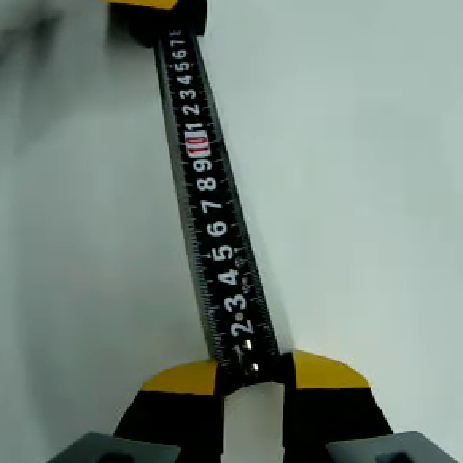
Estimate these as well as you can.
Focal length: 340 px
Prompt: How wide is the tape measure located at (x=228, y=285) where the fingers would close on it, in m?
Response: 0.022 m

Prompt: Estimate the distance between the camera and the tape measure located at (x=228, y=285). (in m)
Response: 0.117 m

